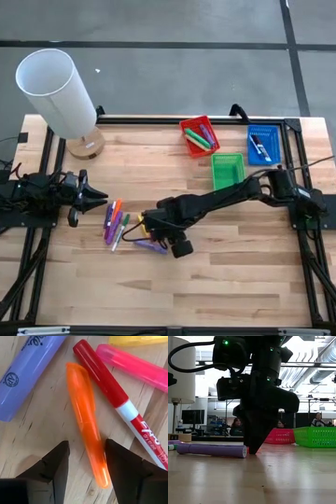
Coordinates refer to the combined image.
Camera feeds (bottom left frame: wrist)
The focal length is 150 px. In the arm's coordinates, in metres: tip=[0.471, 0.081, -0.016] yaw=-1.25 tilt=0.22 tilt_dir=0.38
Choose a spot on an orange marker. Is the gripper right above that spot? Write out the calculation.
Orange marker: pixel (86, 420)
Where the gripper would land: (88, 445)
Gap right in the picture ≈ -0.003 m
Gap up in the picture ≈ 0.020 m
Picture right, in the arm's axes = (cos(yaw), sin(yaw)) = (cos(-1.25), sin(-1.25)) = (0.315, -0.949)
Picture up, in the arm's axes = (-sin(yaw), cos(yaw)) = (0.949, 0.315)
Move = gap right · picture right + gap up · picture up = -0.003 · (0.315, -0.949) + 0.020 · (0.949, 0.315) = (0.018, 0.009) m
Target = tip + move = (0.471, 0.081) + (0.018, 0.009) = (0.489, 0.090) m
Distance to move = √(0.018² + 0.009²) = 0.02012 m
Lined up (within 0.02 m)? 0.02012 ≥ 0.02, so no
